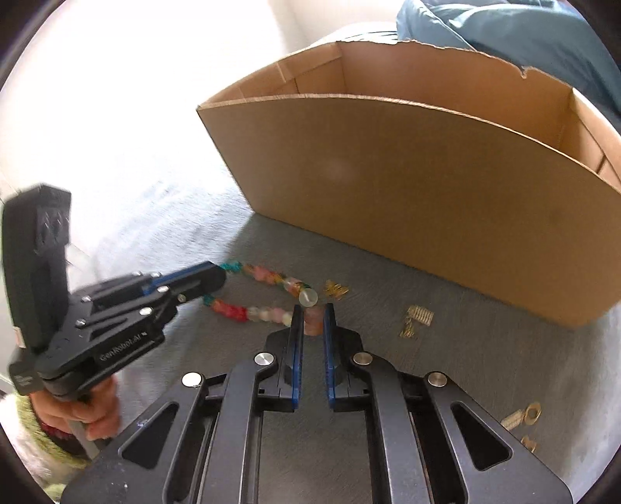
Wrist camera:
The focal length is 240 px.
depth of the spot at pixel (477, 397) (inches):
3.8
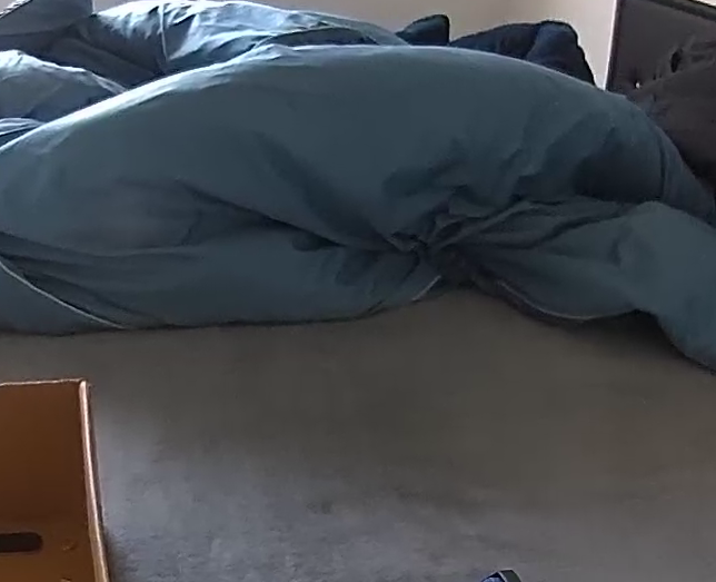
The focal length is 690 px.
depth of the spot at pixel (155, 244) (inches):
25.8
